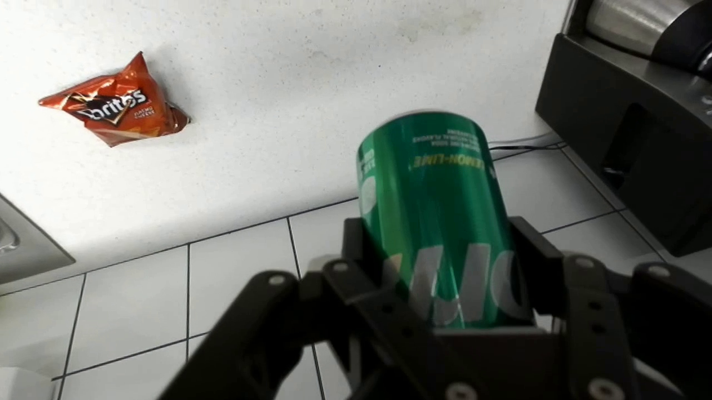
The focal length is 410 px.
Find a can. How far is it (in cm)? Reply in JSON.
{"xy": [434, 178], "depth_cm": 14.0}
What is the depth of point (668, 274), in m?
0.111
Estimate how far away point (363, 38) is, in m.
0.598
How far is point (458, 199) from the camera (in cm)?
13.6
